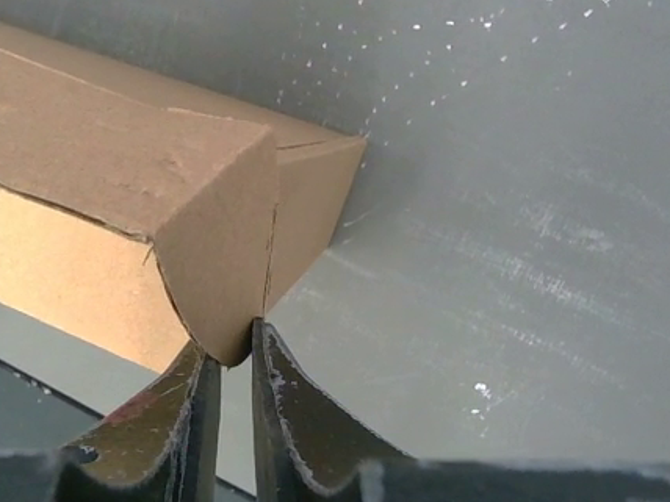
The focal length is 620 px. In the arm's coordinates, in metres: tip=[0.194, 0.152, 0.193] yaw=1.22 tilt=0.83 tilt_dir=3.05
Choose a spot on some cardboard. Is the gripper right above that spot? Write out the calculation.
Cardboard: pixel (135, 207)
Where the gripper would land: (333, 264)
Gap right in the image ≈ -0.020 m
Gap up in the image ≈ 0.030 m
Image right, in the arm's axes = (cos(yaw), sin(yaw)) = (cos(1.22), sin(1.22)) = (0.344, 0.939)
Image up, in the arm's axes = (-sin(yaw), cos(yaw)) = (-0.939, 0.344)
Move = gap right × image right + gap up × image up = -0.020 × (0.344, 0.939) + 0.030 × (-0.939, 0.344) = (-0.035, -0.008) m
New position = tip + move = (0.194, 0.152) + (-0.035, -0.008) = (0.159, 0.144) m
Distance to move = √((-0.035)² + (-0.008)²) = 0.036 m
Lined up (within 0.02 m)? 0.036 ≥ 0.02, so no
